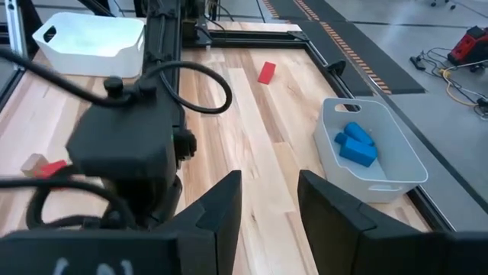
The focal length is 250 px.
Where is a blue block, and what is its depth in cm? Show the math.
Position in the image: (353, 130)
Edge pixels: (346, 126), (373, 140)
Apparent span = √((373 - 346)² + (140 - 126)²) = 30 px
Actual span ≈ 5.9 cm
Distance from the camera = focal length × actual span / apparent span = 250 × 5.9 / 30 = 49.2 cm
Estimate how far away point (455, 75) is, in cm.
277.3
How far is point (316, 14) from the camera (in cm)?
335.7
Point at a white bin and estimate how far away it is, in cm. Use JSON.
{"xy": [378, 182], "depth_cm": 37.4}
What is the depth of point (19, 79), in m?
0.518
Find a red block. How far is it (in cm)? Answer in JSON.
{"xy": [267, 73], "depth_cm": 64.2}
